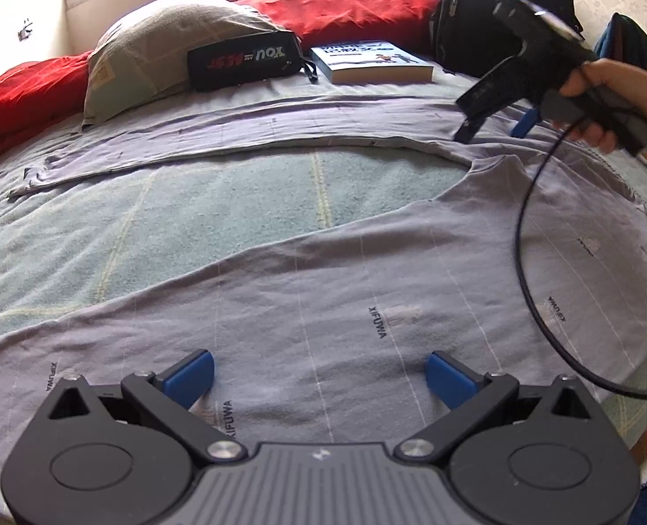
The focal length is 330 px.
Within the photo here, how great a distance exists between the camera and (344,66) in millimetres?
477

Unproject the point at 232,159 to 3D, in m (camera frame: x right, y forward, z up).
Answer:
(-0.085, 0.290, 0.098)

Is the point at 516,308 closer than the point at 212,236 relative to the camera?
Yes

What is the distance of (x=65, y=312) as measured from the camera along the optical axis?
0.550 ft

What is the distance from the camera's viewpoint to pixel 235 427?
0.407 ft

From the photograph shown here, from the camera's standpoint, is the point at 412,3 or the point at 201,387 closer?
the point at 201,387

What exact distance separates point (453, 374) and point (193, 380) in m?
0.097

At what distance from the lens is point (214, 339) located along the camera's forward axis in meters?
0.155

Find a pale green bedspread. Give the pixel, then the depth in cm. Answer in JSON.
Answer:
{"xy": [219, 200], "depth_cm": 24.6}

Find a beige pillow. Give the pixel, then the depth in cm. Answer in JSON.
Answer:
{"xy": [157, 55], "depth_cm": 46.3}

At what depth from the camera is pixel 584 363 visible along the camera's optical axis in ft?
0.456

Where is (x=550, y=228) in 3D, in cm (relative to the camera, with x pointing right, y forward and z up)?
(17.9, 21.3, 2.9)

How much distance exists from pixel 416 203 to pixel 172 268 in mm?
174

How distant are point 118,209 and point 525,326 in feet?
1.047

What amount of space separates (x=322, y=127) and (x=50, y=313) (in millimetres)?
297

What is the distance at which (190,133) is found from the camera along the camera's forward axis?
34.8 centimetres

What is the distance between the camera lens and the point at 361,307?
0.168 metres

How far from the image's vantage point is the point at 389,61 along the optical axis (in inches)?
19.65

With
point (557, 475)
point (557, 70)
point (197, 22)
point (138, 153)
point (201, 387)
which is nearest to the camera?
point (557, 475)

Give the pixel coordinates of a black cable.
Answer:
[518, 260]
